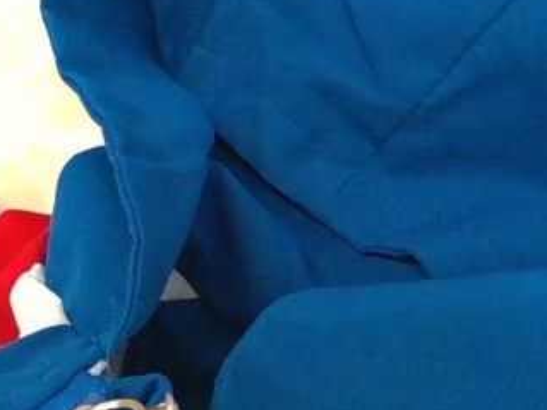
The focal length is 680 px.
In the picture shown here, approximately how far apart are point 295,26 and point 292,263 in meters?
0.076

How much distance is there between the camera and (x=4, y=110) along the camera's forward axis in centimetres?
27.9

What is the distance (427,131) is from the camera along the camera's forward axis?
0.208m

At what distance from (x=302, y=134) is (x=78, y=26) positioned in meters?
0.076

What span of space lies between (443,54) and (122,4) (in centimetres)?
10.1

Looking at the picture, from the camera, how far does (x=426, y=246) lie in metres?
0.191

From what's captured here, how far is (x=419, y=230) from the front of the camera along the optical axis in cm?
19.5

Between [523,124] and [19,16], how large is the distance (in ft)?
0.721

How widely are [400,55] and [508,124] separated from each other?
0.037 meters

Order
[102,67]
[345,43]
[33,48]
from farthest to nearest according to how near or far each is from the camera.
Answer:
[33,48] → [345,43] → [102,67]

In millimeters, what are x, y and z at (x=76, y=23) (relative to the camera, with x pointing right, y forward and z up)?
(-59, 196, 55)

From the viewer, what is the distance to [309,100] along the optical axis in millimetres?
213

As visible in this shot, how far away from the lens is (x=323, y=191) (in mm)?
207

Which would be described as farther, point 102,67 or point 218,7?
point 218,7

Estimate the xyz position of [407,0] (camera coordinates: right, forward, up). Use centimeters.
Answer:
(4.0, 21.2, 6.2)

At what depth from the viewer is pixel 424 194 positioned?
20.2cm

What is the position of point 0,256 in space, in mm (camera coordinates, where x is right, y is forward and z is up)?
(-89, 211, -17)

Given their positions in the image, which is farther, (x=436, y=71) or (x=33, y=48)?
(x=33, y=48)

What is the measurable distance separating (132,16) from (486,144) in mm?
116

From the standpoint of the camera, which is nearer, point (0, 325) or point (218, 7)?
point (0, 325)

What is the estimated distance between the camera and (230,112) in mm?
218

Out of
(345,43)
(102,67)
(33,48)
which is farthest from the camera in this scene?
(33,48)

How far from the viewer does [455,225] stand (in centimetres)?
19.4
